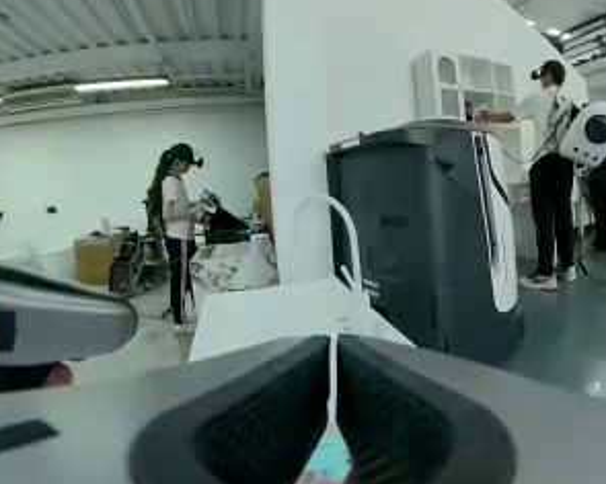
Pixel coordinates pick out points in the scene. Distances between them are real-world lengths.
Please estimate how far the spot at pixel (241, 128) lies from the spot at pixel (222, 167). Estimated: 0.64 m.
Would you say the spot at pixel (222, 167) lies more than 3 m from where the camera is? Yes.
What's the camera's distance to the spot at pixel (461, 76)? That's 2.08 m.
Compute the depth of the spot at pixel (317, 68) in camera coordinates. Depth: 1.28 m.
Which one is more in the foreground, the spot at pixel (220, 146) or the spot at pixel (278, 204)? The spot at pixel (278, 204), it seems.
